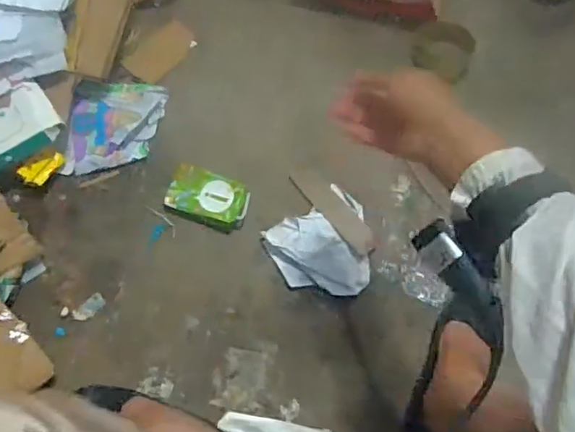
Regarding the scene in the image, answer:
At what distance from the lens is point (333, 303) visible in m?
0.768

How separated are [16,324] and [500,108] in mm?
898

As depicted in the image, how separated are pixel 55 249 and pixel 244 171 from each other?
0.957 ft

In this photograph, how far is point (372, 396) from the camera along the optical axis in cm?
73.4

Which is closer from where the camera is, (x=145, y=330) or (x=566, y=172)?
(x=145, y=330)

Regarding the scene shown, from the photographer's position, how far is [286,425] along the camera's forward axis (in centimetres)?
69.5

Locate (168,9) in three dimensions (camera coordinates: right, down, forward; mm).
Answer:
(-209, -362, 906)

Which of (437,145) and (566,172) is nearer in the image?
(437,145)

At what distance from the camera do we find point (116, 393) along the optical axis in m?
0.703

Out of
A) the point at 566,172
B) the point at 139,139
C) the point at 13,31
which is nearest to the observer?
the point at 13,31

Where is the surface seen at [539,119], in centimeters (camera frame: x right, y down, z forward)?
(44.9, -17.4, 98.0)

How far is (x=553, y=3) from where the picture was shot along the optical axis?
93.8cm

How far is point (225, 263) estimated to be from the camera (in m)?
0.759

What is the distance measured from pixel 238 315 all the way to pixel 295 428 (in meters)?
0.153

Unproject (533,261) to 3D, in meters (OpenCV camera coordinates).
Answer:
(0.153, 0.027, 0.354)

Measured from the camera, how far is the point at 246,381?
2.345 feet

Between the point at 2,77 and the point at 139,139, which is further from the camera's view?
the point at 139,139

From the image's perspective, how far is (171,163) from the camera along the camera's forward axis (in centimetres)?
79.5

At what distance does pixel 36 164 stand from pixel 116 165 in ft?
0.368

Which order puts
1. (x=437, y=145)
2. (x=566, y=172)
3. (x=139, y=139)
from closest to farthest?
1. (x=437, y=145)
2. (x=139, y=139)
3. (x=566, y=172)

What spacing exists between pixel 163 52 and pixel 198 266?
37.5cm

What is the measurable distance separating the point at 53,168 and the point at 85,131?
0.073 meters

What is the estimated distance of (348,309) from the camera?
0.766 metres
